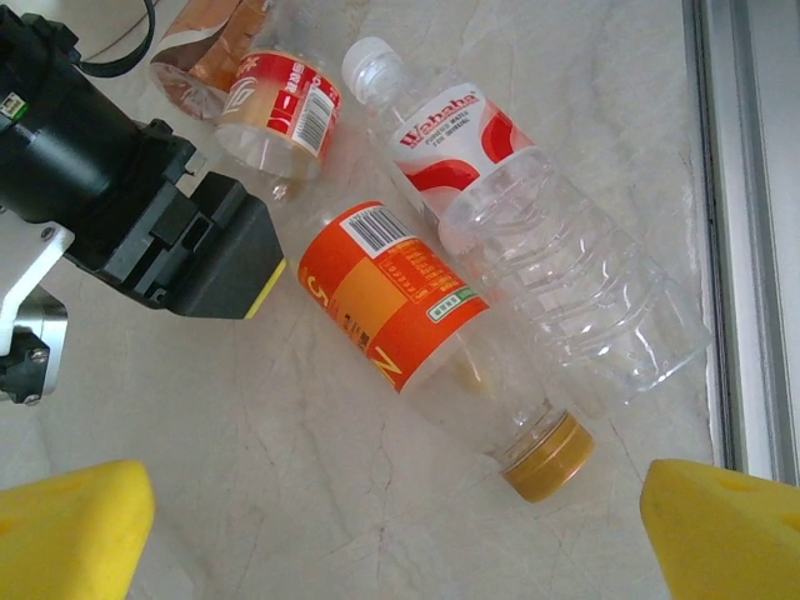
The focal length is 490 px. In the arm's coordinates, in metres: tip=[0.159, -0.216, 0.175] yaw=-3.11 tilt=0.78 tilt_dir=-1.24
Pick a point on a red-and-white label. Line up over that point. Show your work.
Red-and-white label: at (456, 140)
Spot straight below the gripper: (488, 459)
Gap right in the image: about 0.001 m
Gap up in the image: about 0.135 m
Image right, in the arm's axes = (cos(yaw), sin(yaw)) = (cos(-3.11), sin(-3.11)) = (-1.000, -0.032)
Image up, in the arm's axes = (-sin(yaw), cos(yaw)) = (0.032, -1.000)
Move = gap right * image right + gap up * image up = 0.001 * (-1.000, -0.032) + 0.135 * (0.032, -1.000) = (0.003, -0.135) m
Target = tip + move = (0.159, -0.216) + (0.003, -0.135) = (0.162, -0.351) m
Length of the move = sqrt(0.003^2 + (-0.135)^2) = 0.135 m
Lined up to begin with (within 0.02 m)? 0.135 >= 0.02, so no
